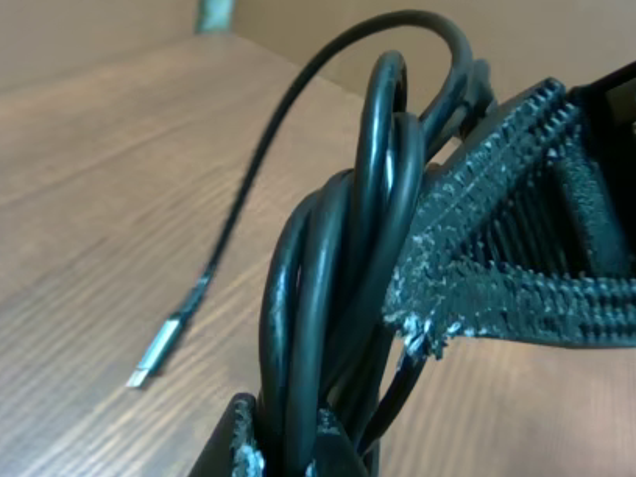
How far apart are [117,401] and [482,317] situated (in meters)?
0.31

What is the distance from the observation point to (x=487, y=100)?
12.9 cm

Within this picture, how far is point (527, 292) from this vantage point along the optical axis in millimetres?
108

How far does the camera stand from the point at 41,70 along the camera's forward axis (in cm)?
60.0

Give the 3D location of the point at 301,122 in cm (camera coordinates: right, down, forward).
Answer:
(-2.3, -15.9, 69.8)

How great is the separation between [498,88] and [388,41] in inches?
6.73

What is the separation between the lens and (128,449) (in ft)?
1.05

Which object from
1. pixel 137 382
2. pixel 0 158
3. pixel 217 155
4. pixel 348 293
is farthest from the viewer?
pixel 217 155

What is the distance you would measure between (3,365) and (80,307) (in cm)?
6.8

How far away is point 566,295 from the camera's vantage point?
113 mm

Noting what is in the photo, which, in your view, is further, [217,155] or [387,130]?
[217,155]

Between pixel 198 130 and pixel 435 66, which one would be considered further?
pixel 435 66

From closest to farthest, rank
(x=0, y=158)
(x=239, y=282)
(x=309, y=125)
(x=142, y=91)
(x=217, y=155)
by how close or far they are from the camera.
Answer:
(x=239, y=282) < (x=0, y=158) < (x=217, y=155) < (x=142, y=91) < (x=309, y=125)

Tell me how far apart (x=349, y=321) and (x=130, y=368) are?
0.32m

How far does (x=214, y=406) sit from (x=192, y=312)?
0.09 metres

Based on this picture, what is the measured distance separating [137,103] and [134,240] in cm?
24.6

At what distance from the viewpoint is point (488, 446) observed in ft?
1.31

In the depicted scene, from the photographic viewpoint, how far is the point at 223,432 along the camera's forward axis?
3.03 inches

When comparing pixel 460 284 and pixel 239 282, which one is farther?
pixel 239 282

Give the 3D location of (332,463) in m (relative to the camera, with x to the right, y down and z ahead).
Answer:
(0.002, 0.031, 0.069)

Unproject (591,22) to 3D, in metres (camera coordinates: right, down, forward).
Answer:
(0.326, -0.258, 0.619)

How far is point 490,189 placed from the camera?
10.9 centimetres

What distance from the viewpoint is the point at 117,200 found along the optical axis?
488mm
